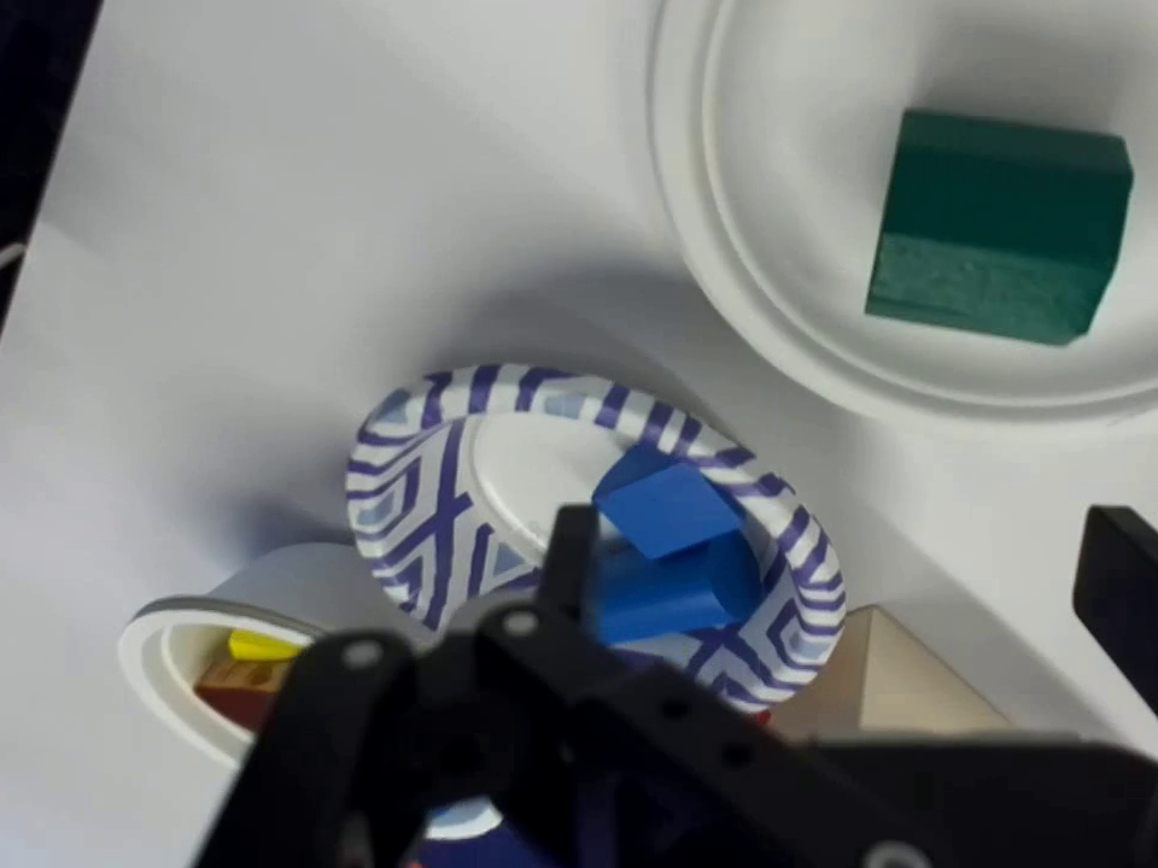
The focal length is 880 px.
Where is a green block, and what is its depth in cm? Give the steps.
Pixel: (994, 229)
Opposite edges: (884, 206), (1119, 248)
Size in pixels = √((1119 − 884)² + (248 − 206)²) = 239 px
True size ≈ 4.2 cm
Distance = focal length × true size ÷ size in pixels = 880 × 4.2 ÷ 239 = 15.5 cm
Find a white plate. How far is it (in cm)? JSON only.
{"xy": [778, 206], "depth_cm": 19.6}
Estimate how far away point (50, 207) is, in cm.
26.5
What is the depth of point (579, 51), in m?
0.19
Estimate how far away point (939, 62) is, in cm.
17.2
